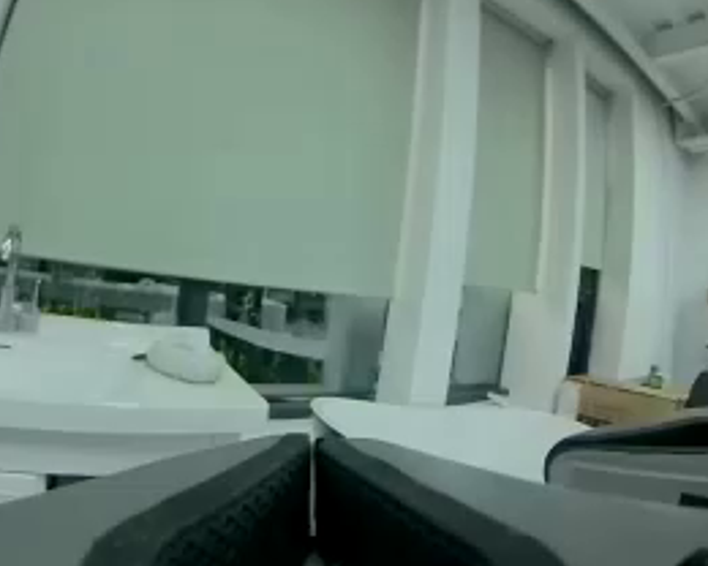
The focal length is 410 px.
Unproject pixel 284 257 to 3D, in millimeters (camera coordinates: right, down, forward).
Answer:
(-236, -87, 1382)

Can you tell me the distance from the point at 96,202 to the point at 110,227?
0.272 ft

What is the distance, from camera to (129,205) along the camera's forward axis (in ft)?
3.567

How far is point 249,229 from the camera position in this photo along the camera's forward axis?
130.2 cm

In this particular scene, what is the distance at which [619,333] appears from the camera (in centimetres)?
260.9

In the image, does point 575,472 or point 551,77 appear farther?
point 551,77

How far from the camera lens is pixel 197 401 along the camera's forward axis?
0.699 meters

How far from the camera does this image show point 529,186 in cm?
213.5

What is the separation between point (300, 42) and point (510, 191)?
4.234 feet

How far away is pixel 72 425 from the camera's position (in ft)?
1.668

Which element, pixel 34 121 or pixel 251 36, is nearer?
pixel 34 121

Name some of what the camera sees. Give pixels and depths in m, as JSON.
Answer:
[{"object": "faucet", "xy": [9, 281], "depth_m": 0.751}]

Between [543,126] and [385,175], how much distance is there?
1.236 meters

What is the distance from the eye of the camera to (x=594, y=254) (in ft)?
8.711

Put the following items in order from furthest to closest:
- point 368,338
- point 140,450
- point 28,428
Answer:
point 368,338
point 140,450
point 28,428

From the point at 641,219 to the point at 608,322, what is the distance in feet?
2.502

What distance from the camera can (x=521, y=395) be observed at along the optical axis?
2274 millimetres

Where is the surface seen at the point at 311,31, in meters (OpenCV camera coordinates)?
(-0.140, -0.925, 1.336)
